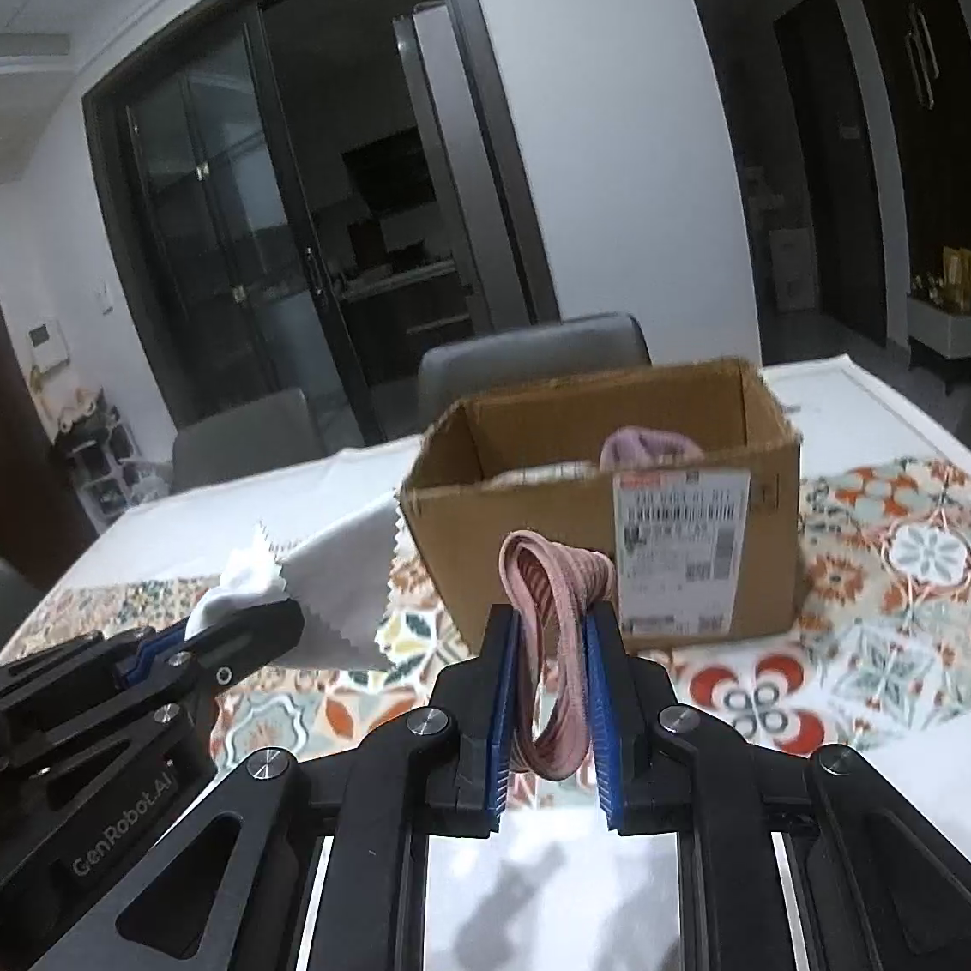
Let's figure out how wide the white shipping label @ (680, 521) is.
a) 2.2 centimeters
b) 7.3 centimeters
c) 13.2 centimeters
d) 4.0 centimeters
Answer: b
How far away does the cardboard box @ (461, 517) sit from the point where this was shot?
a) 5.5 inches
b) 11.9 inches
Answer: b
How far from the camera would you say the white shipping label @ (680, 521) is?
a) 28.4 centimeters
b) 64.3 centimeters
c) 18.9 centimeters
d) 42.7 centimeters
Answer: a
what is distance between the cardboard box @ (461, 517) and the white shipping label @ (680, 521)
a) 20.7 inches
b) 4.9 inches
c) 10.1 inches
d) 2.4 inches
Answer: b
